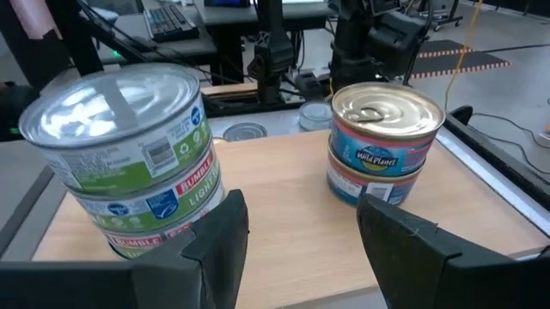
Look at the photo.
What distance separates the spot at x=227, y=88 from the spot at x=250, y=211?
(1) 567 mm
(2) 1216 mm
(3) 264 mm
Answer: (1) 567 mm
What distance is the spot at x=498, y=54 from the camera at?
(1) 5527 mm
(2) 8948 mm
(3) 3414 mm
Answer: (3) 3414 mm
If I'm looking through this camera, how far away is the spot at x=310, y=275?
(1) 199 mm
(2) 98 mm
(3) 48 mm
(4) 24 mm
Answer: (1) 199 mm
What is the true 3D distance from the spot at x=280, y=269 to the spot at x=477, y=28?
(1) 5567 mm
(2) 11713 mm
Answer: (1) 5567 mm
Which one is closer to the lens, the spot at x=227, y=88 or the spot at x=280, y=269, in this image?
(1) the spot at x=227, y=88
(2) the spot at x=280, y=269
Answer: (2) the spot at x=280, y=269
